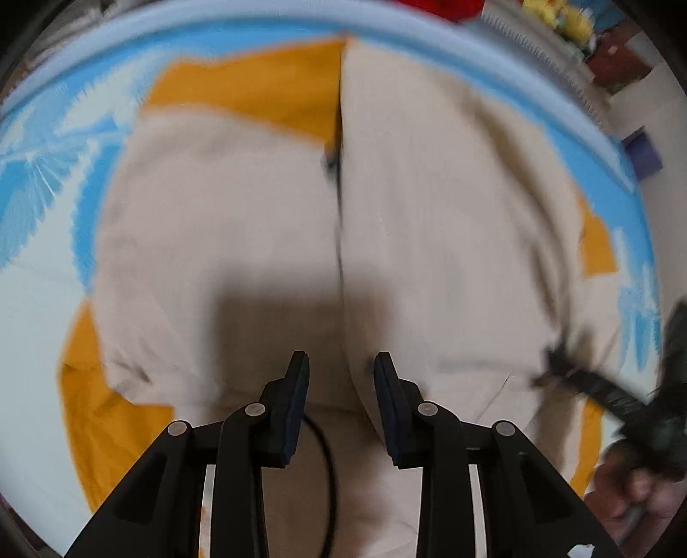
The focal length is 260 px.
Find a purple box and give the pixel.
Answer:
(644,150)

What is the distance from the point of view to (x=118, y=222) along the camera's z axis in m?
0.122

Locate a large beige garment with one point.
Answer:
(429, 214)
